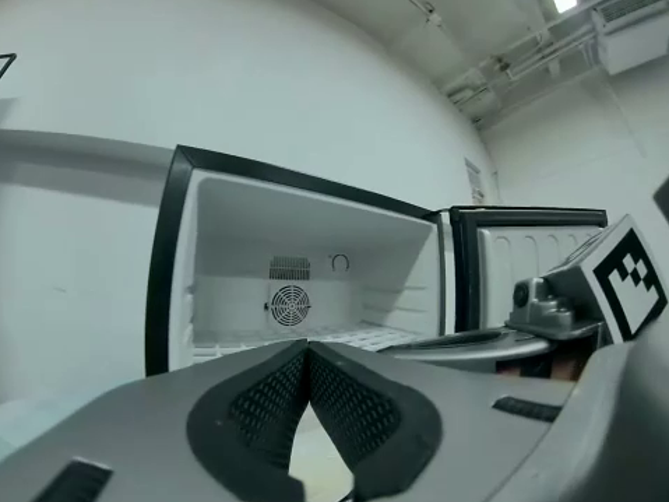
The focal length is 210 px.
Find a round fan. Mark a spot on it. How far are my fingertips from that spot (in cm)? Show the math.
Where the fingertips would meet: at (327, 329), depth ≈ 11.0 cm
Round fan: at (288, 306), depth ≈ 39.5 cm
Forward = object depth - fingertip depth = 39.5 - 11.0 = 28.5 cm
Right of the fingertips ≈ -5.7 cm
Down from the fingertips ≈ 9.1 cm
Distance = √(forward² + right² + down²) = √(28.5² + (-5.7)² + 9.1²) = 30.5 cm
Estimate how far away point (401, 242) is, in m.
0.384
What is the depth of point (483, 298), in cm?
26.5
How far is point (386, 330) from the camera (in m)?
0.368
